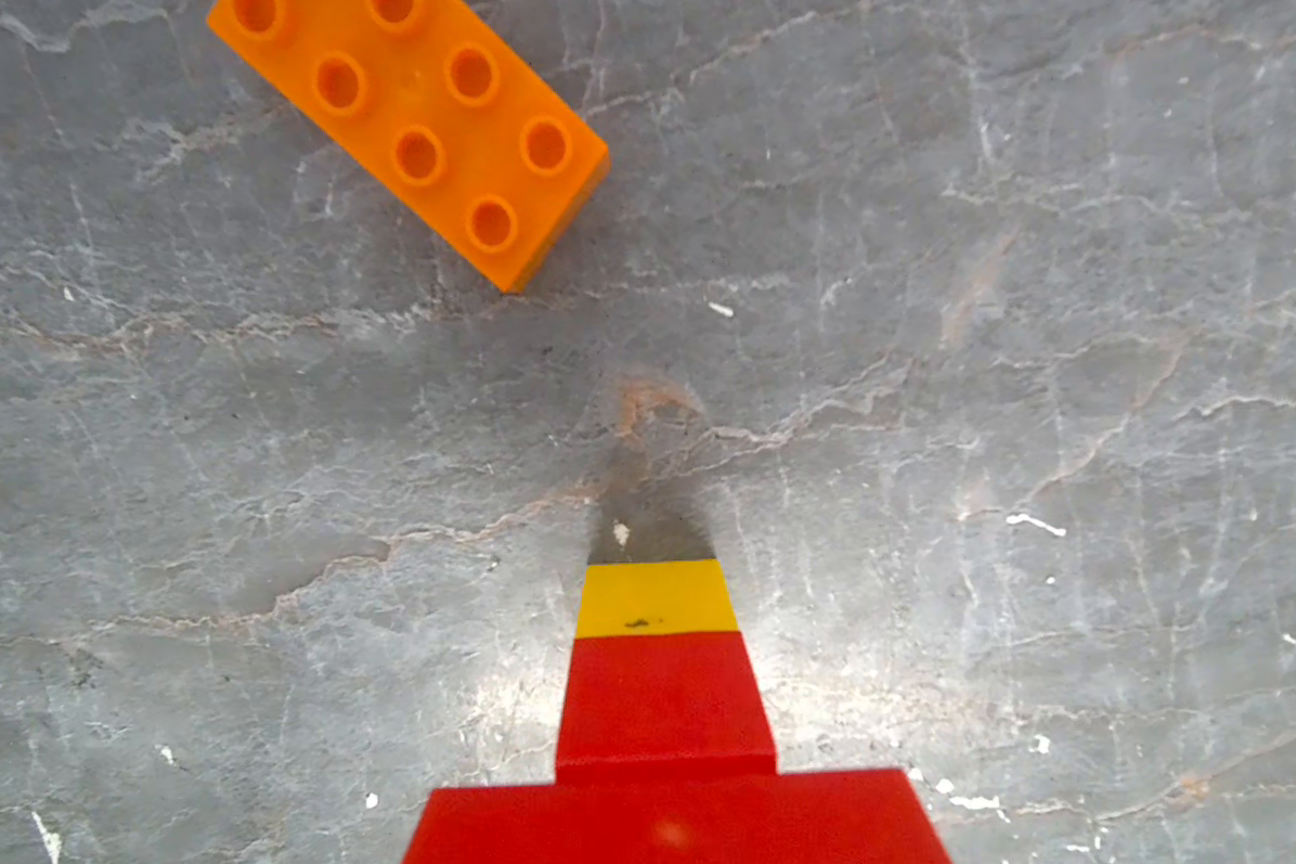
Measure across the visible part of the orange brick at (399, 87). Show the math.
Actual size ≈ 3.1 cm
Edges: (345, 148), (469, 10)
Size in the image = sqrt((469 - 345)^2 + (148 - 10)^2) = 186 px
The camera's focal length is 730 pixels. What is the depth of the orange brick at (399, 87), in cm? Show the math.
Distance = focal length * actual size / size in the image = 730 * 3.1 / 186 = 12.2 cm
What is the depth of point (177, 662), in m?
0.172
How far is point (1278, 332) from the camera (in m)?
0.168
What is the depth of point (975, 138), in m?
0.153
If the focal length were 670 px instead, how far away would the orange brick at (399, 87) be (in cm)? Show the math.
Distance = focal length * actual size / size in the image = 670 * 3.1 / 186 = 11.2 cm
